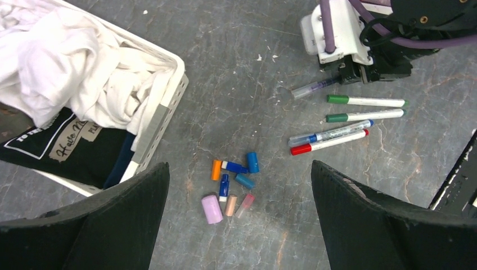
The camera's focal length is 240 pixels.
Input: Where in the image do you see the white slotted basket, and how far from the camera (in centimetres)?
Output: 169,95, 30.5 cm
